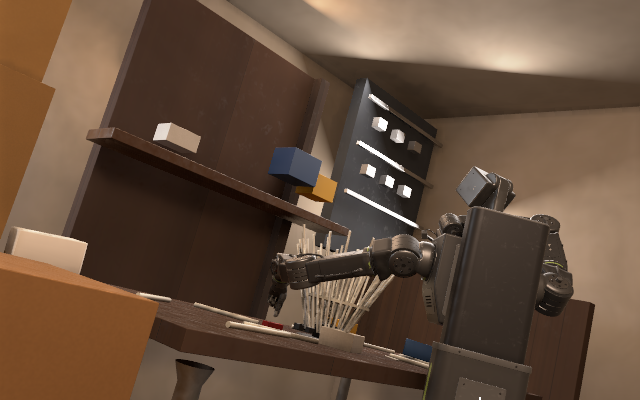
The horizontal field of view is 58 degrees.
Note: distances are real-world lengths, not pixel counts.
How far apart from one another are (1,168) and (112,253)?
1126 mm

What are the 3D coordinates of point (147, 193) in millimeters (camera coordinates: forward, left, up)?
(2962, 883, 33)

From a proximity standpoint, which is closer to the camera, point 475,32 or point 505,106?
point 475,32

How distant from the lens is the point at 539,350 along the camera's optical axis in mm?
3234

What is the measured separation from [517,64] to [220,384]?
111.58 inches

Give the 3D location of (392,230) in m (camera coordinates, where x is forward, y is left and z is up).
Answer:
(4.419, -0.554, -0.233)

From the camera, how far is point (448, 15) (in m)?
3.265

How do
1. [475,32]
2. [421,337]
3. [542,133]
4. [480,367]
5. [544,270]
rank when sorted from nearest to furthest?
[480,367]
[544,270]
[475,32]
[421,337]
[542,133]

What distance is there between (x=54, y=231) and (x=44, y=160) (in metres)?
0.380

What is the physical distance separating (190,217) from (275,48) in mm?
1541

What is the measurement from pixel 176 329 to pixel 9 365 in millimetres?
507

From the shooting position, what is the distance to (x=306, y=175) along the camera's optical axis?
327.0 cm

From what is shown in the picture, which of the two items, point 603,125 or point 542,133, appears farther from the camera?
point 542,133

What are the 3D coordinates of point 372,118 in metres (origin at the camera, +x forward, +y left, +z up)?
(4.191, -0.380, 0.590)

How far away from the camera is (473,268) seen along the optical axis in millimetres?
1395

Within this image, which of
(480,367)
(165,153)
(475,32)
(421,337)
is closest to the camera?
(480,367)

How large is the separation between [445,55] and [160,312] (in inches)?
111.62

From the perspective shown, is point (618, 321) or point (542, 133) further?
point (542, 133)

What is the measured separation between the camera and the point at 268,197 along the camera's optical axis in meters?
3.110

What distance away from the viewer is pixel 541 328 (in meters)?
3.265

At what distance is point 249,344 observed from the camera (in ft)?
4.409

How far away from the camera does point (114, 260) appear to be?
112.45 inches

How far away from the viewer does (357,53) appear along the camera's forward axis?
4025mm
